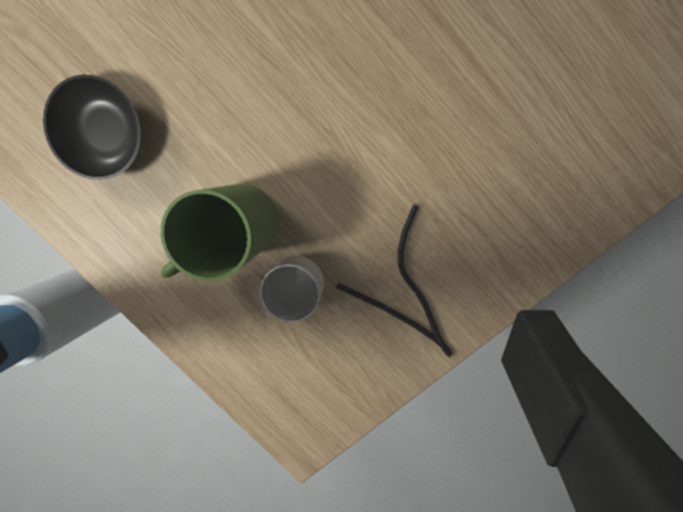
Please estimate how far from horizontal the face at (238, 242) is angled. 0°
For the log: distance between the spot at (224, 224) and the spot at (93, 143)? 16.3 cm
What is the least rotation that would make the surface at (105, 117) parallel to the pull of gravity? 90°
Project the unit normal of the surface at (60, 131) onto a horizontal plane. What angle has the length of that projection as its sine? 49°
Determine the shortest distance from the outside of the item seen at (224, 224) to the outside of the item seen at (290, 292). 2.1 cm
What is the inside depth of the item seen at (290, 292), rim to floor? 3.6 cm
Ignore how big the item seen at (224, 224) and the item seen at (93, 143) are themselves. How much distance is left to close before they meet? 8.2 cm
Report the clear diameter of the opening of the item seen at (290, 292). 5.9 cm
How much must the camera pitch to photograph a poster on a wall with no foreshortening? 77°
